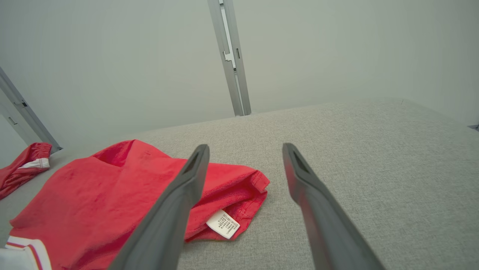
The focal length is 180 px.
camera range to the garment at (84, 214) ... 9.5 inches
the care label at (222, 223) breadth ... 1.2 inches
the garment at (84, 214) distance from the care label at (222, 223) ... 7.7 inches
